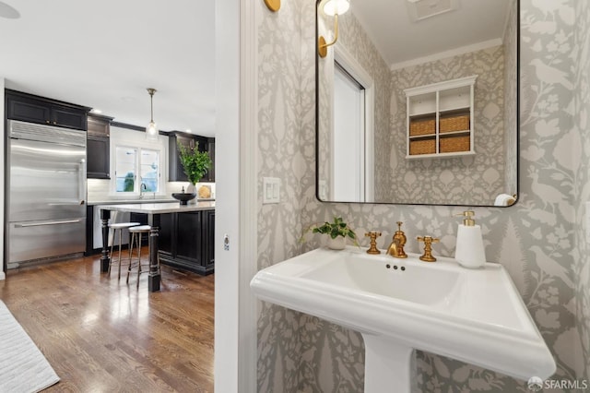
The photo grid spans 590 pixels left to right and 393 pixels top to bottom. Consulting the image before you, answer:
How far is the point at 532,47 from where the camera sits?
0.92 m

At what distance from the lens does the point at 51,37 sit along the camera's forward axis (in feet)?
7.98

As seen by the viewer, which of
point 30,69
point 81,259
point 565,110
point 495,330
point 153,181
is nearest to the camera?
point 495,330

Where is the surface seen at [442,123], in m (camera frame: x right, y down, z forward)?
(0.59, -0.30, 1.10)

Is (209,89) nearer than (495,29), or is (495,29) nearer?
(495,29)

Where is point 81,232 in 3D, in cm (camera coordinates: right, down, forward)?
(-337, 58, 432)

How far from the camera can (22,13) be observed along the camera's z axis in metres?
2.11

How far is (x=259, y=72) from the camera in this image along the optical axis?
1.08m

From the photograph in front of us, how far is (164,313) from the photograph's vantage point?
2.48m

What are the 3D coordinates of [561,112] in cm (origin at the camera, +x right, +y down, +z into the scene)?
(86, -27, 88)

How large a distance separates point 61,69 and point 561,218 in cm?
436

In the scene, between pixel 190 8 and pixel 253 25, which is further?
pixel 190 8

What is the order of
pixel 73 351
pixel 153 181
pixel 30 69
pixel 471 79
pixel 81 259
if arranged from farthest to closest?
pixel 153 181 > pixel 81 259 > pixel 30 69 > pixel 73 351 > pixel 471 79

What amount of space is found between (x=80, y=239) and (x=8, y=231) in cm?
85

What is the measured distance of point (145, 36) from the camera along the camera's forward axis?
245 cm

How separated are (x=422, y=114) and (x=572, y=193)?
55 cm

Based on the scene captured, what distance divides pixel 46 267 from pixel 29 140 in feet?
5.79

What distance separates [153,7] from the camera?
81.4 inches

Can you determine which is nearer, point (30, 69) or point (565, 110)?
point (565, 110)

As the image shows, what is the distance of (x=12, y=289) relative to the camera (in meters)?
3.03

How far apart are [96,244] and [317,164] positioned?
4.88 meters

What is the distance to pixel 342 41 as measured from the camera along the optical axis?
134 centimetres

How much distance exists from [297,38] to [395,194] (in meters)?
0.88
